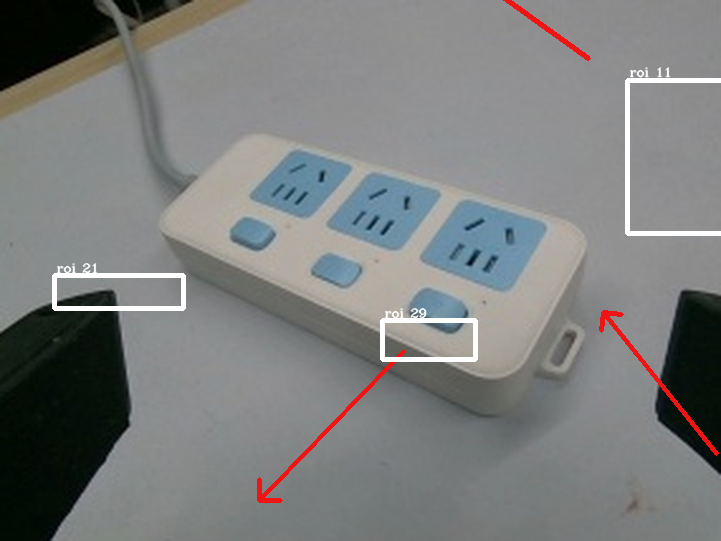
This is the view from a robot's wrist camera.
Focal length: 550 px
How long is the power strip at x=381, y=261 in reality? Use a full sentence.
The real-world length of the power strip at x=381, y=261 comes to approximately 6.8 inches.
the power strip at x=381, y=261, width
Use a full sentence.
For the power strip at x=381, y=261, the width is 2.9 inches.
